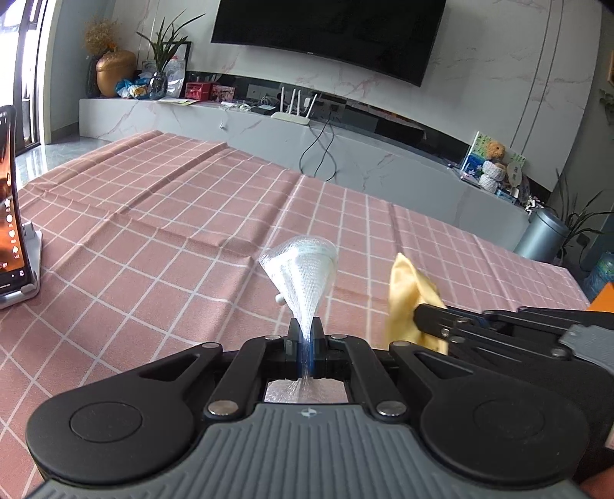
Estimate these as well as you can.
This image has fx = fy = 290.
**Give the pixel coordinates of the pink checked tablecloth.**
(x=173, y=215)

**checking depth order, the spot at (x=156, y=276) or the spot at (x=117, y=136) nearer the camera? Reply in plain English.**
The spot at (x=156, y=276) is nearer.

